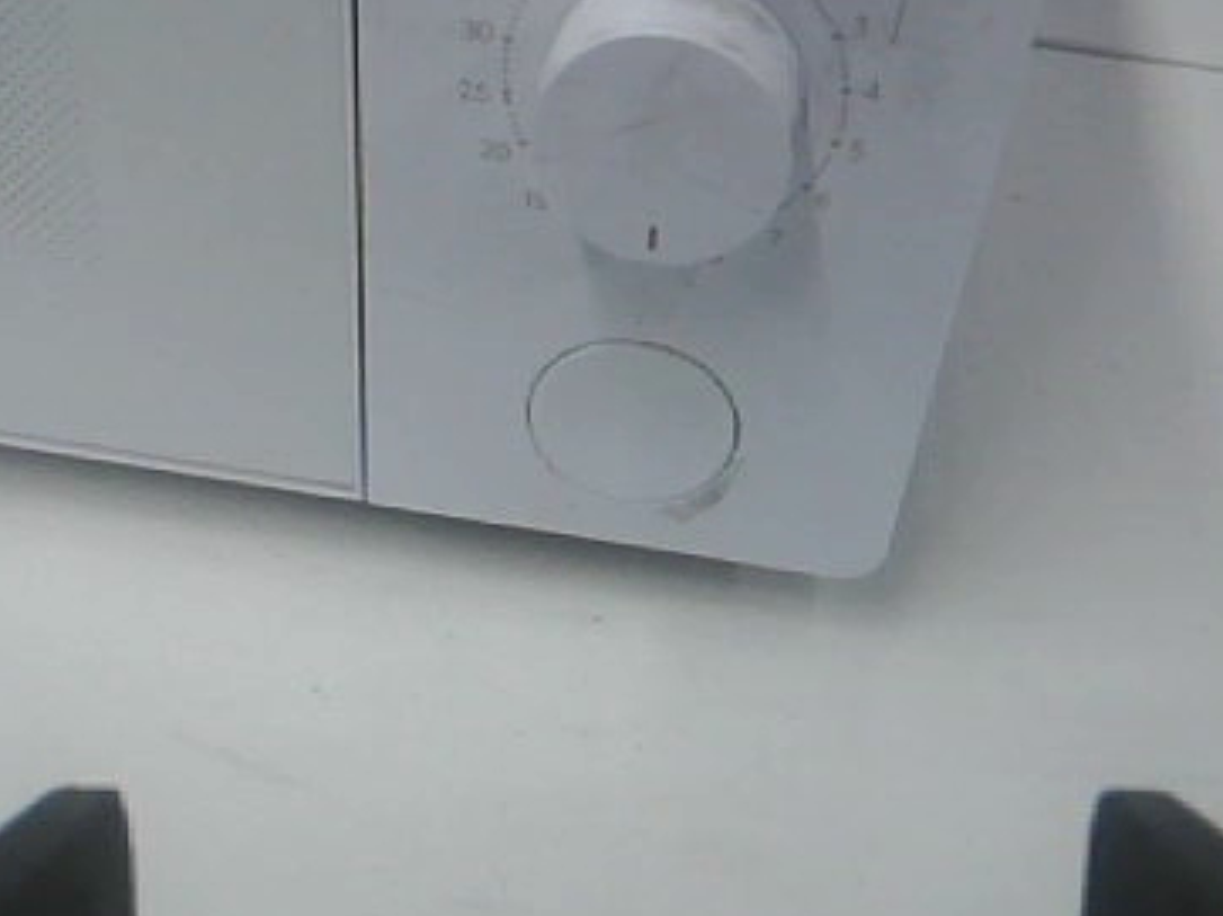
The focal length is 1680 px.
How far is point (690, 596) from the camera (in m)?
0.316
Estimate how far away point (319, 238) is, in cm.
26.6
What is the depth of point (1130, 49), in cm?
50.7
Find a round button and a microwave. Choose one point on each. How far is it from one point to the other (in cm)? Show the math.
Round button: at (633, 420), depth ≈ 27.9 cm
Microwave: at (430, 116), depth ≈ 24.7 cm
Gap in the image plane ≈ 5.3 cm
Depth gap = 27.9 - 24.7 = 3.2 cm
Straight-line distance = √(gap in the image plane² + depth gap²) = √(5.3² + 3.2²) = 6.2 cm
